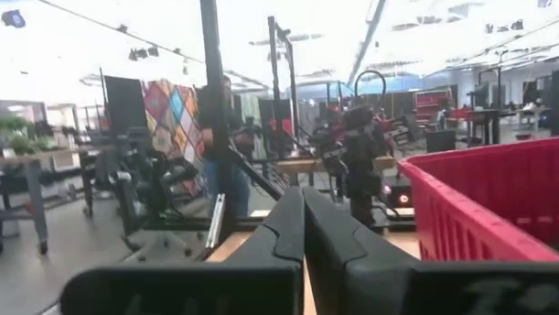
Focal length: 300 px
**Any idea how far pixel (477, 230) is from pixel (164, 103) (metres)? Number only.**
3.80

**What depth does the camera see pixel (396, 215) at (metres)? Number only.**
0.78

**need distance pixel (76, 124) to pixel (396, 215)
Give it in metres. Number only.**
4.75

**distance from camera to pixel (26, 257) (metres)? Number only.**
2.95

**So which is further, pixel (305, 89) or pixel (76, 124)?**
pixel (305, 89)

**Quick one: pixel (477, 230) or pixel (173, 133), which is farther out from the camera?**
pixel (173, 133)

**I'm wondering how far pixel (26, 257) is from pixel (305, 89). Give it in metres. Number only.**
4.51

